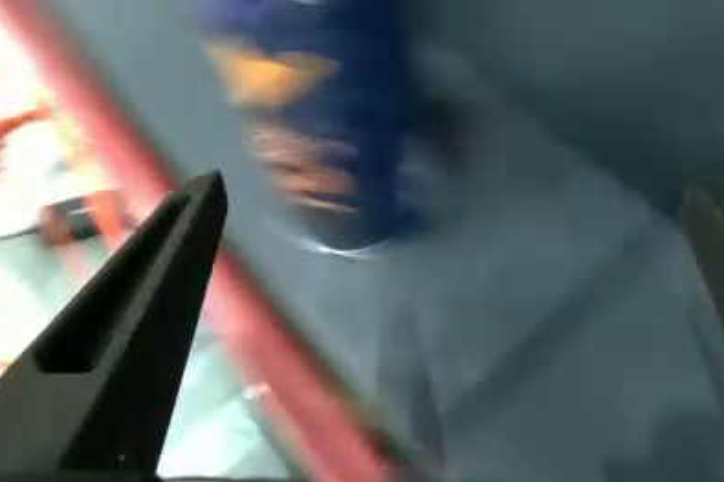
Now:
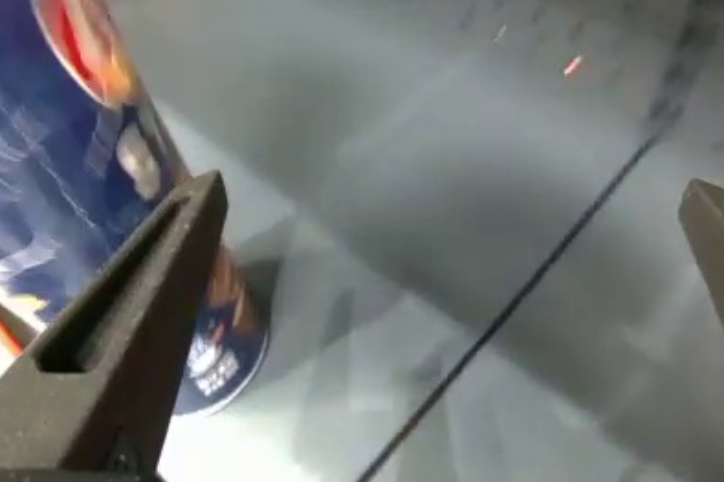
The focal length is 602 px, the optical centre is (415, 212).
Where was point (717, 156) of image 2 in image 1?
out of view
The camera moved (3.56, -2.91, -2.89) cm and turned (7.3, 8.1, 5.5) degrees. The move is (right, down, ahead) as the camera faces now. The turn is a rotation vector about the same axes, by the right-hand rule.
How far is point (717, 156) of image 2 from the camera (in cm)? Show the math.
Same point in image 1: out of view, so can't triangulate
Estimated depth: about 32.7 cm
